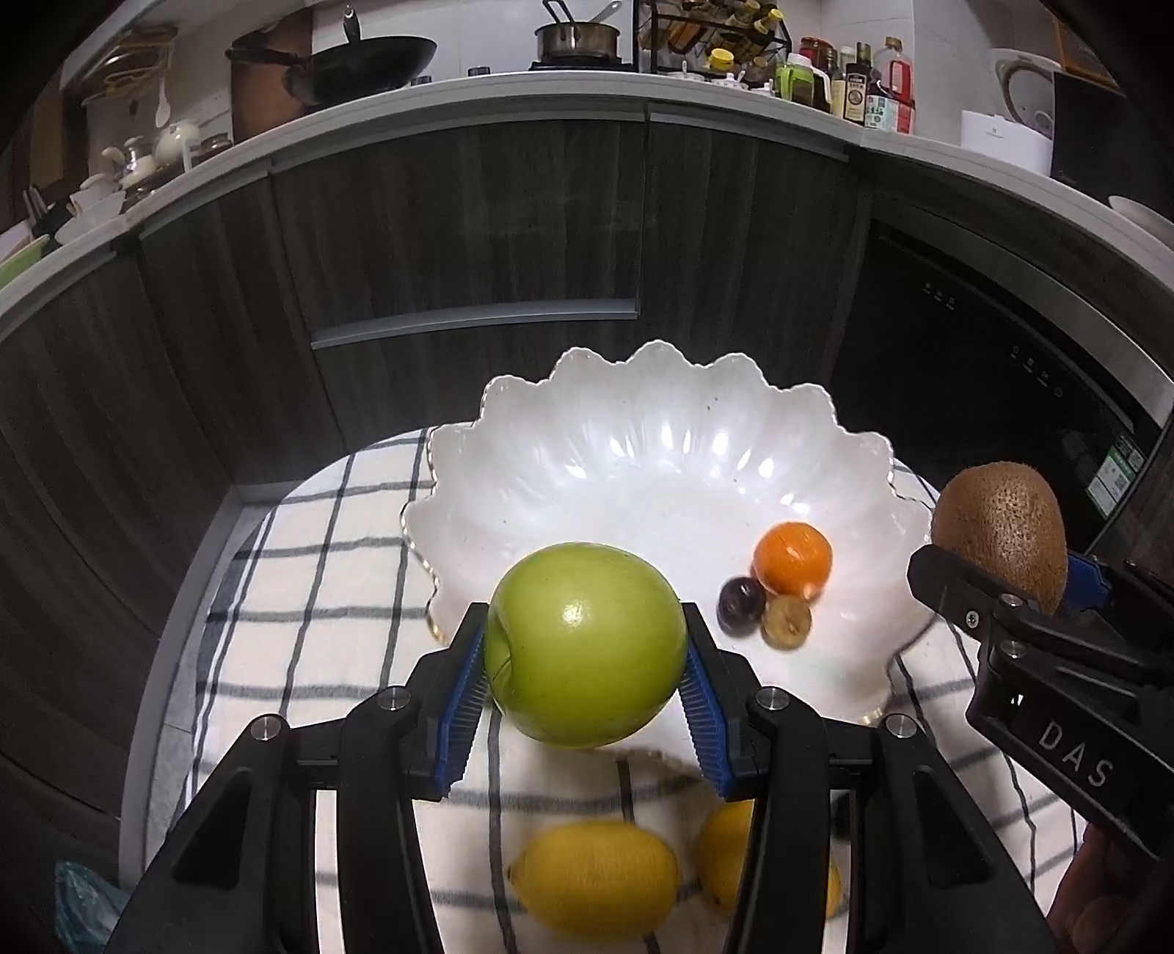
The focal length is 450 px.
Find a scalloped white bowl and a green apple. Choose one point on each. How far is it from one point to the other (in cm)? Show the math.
Scalloped white bowl: at (666, 459), depth ≈ 32.4 cm
Green apple: at (585, 630), depth ≈ 8.3 cm
Difference across the image ≈ 8.2 cm
Depth difference = 32.4 - 8.3 = 24.1 cm
Distance = √(difference across the image² + depth difference²) = √(8.2² + 24.1²) = 25.5 cm
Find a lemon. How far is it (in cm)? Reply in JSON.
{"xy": [593, 879], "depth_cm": 11.2}
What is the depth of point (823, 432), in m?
0.277
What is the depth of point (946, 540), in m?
0.109
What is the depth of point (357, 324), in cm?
67.2
